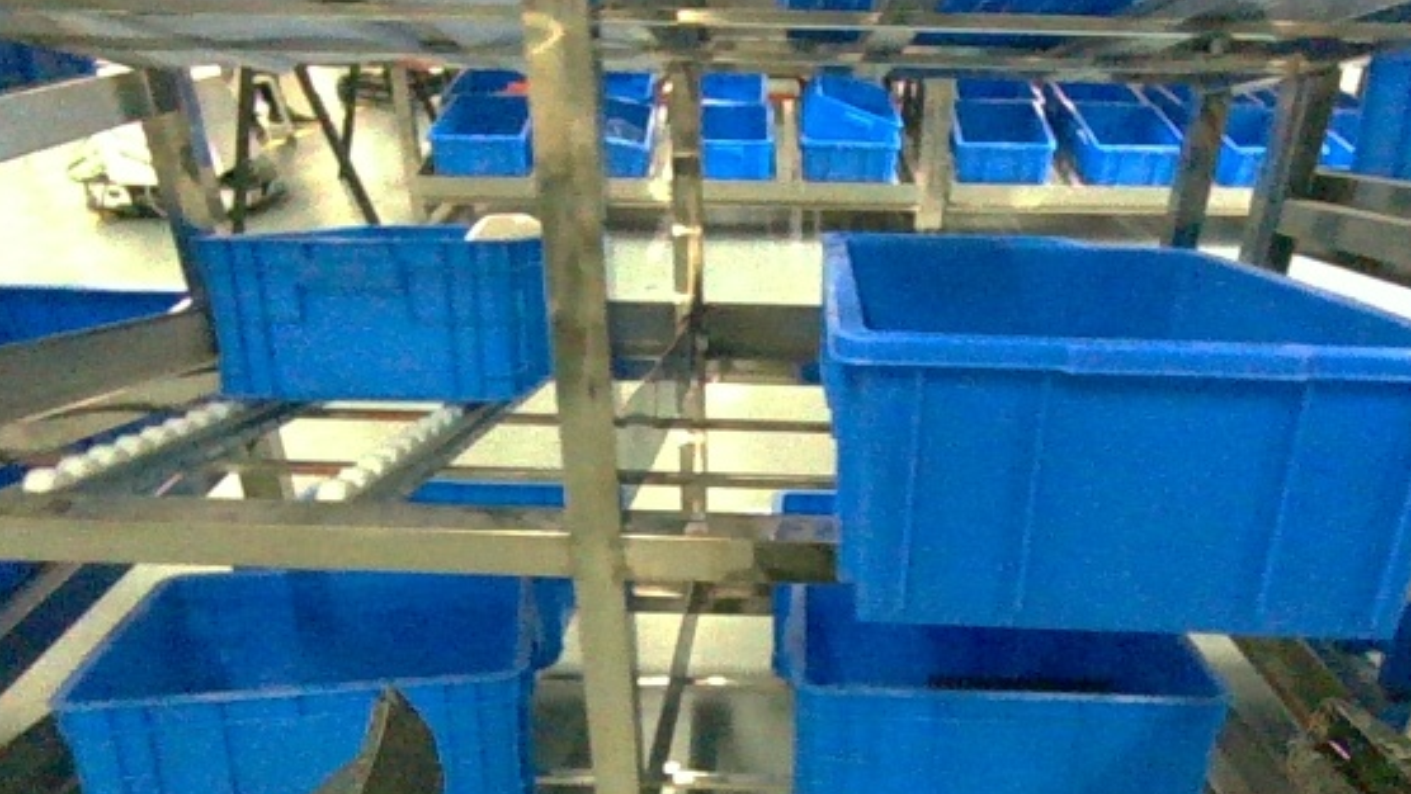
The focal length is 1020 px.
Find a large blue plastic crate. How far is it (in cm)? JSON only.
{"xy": [937, 729], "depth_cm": 100.2}
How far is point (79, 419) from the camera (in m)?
1.12
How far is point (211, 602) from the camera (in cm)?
118.2
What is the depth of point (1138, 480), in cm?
55.5
